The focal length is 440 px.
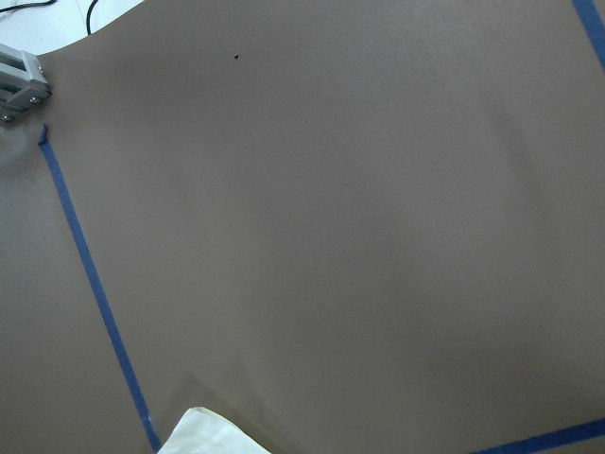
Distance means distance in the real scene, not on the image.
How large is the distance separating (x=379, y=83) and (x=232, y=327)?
0.207 meters

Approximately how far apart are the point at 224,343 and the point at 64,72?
0.263 meters

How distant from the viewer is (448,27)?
28.6 cm

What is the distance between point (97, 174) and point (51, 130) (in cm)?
6.1

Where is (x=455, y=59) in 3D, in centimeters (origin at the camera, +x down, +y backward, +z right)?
(-10.9, -28.5, 9.9)

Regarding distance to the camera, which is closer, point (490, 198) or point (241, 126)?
point (490, 198)

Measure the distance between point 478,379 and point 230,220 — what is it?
205mm

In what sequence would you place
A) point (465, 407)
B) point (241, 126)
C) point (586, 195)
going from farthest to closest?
point (241, 126), point (465, 407), point (586, 195)

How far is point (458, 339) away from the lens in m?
0.288

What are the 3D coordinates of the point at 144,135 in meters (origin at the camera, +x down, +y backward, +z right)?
(-0.072, -0.350, -0.128)

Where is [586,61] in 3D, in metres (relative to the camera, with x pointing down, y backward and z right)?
(-0.099, -0.264, 0.172)

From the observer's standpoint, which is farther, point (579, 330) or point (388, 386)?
point (388, 386)

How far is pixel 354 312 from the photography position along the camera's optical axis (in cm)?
30.7

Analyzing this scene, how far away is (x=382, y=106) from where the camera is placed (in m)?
0.299

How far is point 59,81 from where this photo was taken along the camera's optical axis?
36.9cm

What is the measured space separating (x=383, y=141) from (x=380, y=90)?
0.035 meters

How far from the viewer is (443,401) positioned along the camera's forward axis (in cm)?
29.1

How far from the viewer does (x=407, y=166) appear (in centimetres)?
29.5

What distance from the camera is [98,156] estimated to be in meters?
0.362

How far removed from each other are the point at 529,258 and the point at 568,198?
0.043 metres

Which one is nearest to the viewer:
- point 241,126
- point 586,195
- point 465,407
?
point 586,195

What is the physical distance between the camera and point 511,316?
27.9cm

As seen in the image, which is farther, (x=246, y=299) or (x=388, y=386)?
(x=246, y=299)
